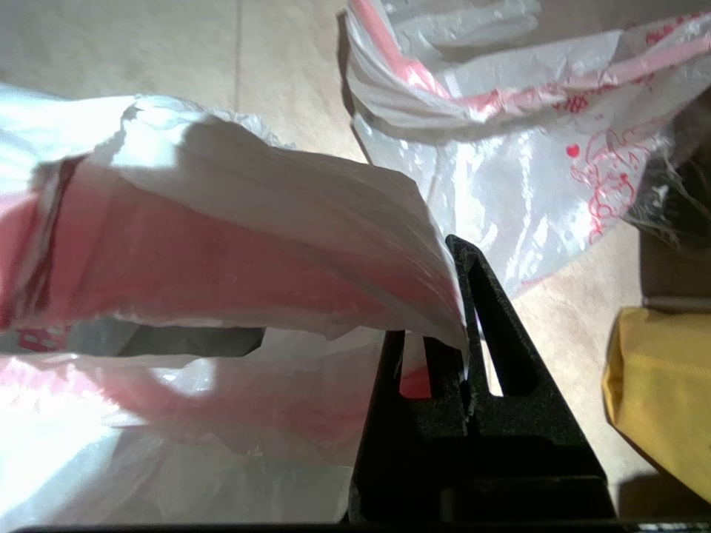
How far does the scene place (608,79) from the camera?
325 millimetres

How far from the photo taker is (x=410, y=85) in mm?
415

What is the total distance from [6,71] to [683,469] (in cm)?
82.5

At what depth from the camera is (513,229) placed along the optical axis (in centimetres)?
50.1

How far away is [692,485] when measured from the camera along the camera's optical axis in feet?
1.645

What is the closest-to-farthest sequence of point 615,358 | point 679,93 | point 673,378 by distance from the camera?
point 679,93 → point 673,378 → point 615,358

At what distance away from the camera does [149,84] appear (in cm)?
50.6

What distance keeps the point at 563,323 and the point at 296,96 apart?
420mm

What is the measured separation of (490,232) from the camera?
506 mm

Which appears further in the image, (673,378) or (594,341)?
(594,341)

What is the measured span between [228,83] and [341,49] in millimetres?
125

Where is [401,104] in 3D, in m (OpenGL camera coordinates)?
(0.042, 0.149, -0.436)

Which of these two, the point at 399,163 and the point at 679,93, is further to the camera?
the point at 399,163

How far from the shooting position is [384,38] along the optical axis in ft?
1.376

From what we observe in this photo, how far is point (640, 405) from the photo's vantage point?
0.533 m

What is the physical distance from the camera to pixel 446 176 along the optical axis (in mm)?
516

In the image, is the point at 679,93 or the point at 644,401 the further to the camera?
the point at 644,401

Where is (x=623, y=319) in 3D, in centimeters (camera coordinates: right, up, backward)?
(34.5, -6.8, -58.1)

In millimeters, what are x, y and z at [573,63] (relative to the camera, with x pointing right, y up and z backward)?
(166, 155, -348)

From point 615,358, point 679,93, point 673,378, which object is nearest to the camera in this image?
point 679,93

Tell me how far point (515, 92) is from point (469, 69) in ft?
0.175

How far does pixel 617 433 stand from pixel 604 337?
0.127 m

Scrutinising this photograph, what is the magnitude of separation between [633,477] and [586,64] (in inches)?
20.82
